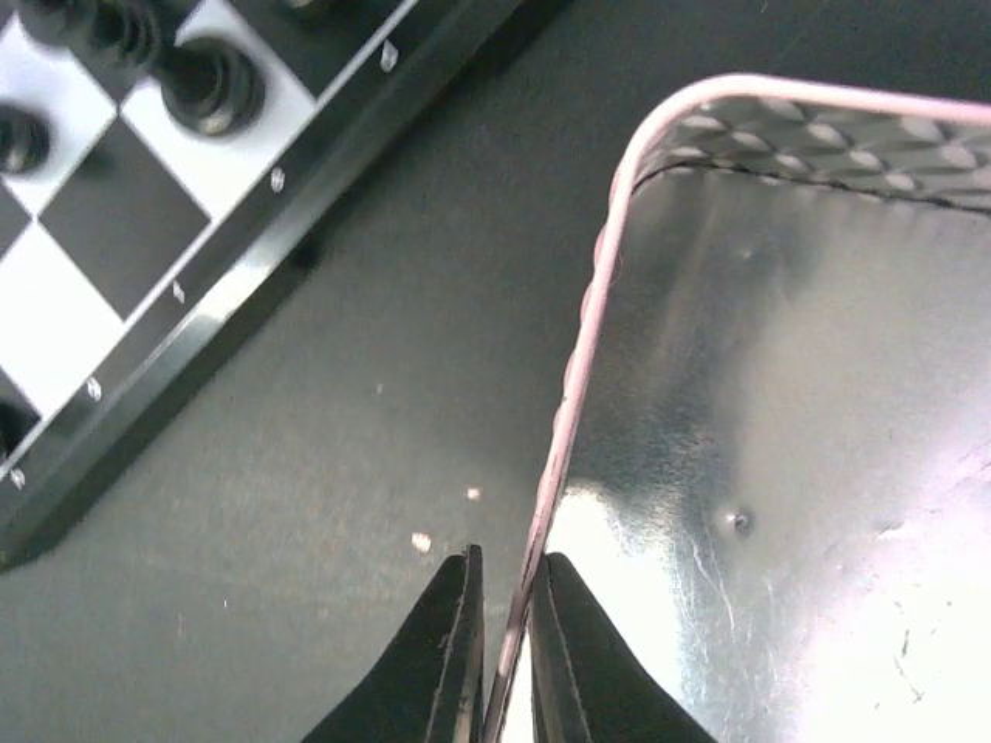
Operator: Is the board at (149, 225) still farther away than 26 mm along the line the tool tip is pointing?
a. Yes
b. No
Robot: a
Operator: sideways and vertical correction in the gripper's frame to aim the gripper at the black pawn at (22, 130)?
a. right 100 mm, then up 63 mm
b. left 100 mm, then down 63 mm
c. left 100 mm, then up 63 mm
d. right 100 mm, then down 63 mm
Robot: c
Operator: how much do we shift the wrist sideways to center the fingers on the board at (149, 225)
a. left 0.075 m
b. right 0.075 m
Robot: a
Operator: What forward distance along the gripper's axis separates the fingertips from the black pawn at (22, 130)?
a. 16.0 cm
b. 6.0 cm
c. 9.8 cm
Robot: b
